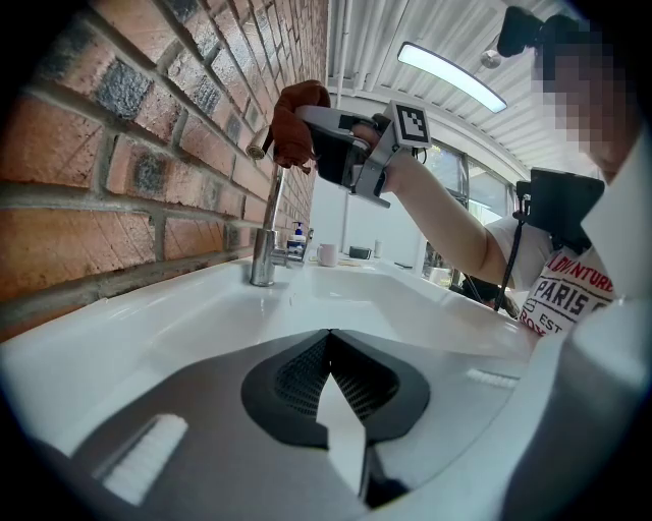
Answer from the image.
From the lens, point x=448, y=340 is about 9.4 in away.
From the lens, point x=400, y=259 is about 55.6 in away.
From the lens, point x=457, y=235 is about 7.1 in away.
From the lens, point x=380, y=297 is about 21.4 in away.
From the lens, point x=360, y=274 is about 23.1 in away.
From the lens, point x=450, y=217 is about 7.1 in away.
